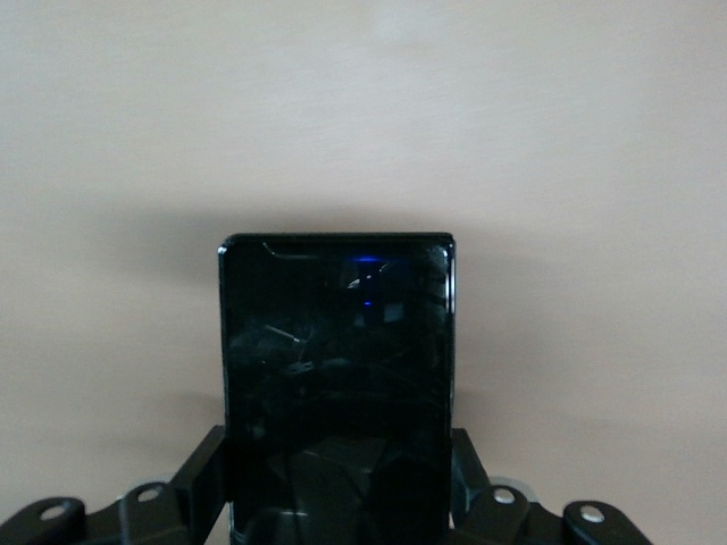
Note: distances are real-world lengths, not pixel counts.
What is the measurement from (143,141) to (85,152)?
23 millimetres

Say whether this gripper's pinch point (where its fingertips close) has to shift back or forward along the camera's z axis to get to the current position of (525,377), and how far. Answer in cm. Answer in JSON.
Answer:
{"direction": "forward", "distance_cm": 2.3}

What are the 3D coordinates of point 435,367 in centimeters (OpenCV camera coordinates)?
(2.0, 2.6, 12.9)

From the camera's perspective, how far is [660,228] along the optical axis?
0.173 meters

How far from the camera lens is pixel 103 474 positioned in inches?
7.73

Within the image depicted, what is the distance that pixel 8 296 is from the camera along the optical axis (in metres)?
0.178

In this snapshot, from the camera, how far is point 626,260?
17.6 cm

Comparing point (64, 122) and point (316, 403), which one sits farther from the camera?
point (64, 122)

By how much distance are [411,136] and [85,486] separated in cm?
20.9

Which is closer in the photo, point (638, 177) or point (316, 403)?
point (316, 403)

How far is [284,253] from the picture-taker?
0.126m

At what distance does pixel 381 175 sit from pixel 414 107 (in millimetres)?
27

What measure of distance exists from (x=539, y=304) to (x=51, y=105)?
0.665ft

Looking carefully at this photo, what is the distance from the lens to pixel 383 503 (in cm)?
13.3

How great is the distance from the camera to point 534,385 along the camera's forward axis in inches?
7.41

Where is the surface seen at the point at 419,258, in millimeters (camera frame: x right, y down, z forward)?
(15, -5, 126)

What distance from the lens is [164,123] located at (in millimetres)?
163

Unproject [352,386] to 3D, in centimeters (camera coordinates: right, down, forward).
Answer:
(-0.4, 3.2, 13.0)

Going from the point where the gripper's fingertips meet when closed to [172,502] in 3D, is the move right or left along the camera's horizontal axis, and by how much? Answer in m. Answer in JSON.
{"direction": "left", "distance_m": 0.038}

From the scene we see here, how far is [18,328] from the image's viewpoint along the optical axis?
181mm

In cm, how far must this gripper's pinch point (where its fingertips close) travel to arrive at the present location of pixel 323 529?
3.4

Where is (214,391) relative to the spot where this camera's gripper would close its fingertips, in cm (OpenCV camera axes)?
(-5.5, -1.4, 2.4)

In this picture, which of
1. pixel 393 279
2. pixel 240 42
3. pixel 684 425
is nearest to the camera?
pixel 393 279

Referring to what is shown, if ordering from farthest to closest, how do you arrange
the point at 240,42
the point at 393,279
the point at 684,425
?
the point at 684,425, the point at 240,42, the point at 393,279

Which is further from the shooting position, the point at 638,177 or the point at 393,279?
the point at 638,177

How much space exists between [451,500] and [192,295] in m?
0.123

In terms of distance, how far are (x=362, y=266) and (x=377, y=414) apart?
0.045 m
